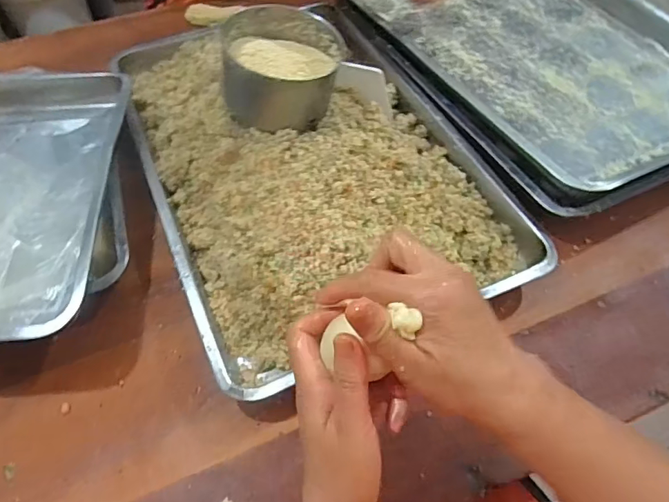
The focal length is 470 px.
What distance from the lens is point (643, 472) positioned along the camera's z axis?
0.972 feet

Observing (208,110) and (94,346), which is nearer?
(94,346)

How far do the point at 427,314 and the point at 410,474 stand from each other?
0.236m

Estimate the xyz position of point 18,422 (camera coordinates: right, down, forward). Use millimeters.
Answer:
(-325, 176, 468)

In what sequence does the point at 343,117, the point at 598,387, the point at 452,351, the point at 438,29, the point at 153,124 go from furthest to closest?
the point at 438,29 > the point at 153,124 > the point at 343,117 > the point at 598,387 > the point at 452,351

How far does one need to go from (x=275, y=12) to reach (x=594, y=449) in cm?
52.9

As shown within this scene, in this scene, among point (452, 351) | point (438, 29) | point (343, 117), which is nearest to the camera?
point (452, 351)

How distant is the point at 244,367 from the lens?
491 mm

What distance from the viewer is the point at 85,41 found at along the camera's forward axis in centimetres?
83.4

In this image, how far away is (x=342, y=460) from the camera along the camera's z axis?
11.16 inches

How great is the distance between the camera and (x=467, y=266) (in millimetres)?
547

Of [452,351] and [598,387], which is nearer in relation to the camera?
[452,351]

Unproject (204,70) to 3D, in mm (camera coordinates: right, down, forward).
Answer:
(-178, -245, 632)

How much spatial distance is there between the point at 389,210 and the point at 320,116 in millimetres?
139

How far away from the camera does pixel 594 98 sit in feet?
2.323

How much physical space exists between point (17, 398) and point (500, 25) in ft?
2.814

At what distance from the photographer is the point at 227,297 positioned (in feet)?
1.674

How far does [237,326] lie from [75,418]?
18.9cm

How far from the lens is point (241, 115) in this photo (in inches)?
22.44

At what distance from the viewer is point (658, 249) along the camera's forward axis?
1.970 feet

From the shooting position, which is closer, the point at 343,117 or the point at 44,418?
the point at 44,418

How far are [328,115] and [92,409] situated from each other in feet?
1.403

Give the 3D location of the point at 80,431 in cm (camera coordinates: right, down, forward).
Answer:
(-26.0, 18.4, 46.9)
